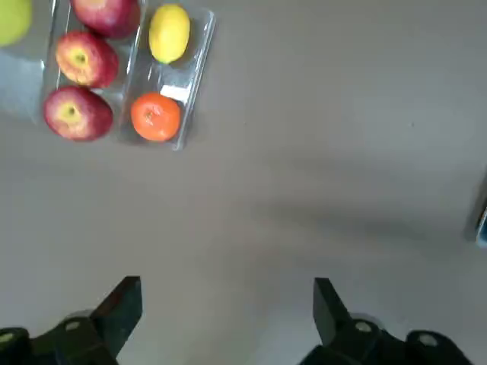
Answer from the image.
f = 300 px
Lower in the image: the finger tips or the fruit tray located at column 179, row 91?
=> The finger tips are lower in the image.
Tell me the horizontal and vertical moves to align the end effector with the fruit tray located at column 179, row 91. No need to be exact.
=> You'd go 11 cm to the left and 17 cm up.
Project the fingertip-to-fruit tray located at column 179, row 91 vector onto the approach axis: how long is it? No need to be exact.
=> The fruit tray located at column 179, row 91: 38 cm.
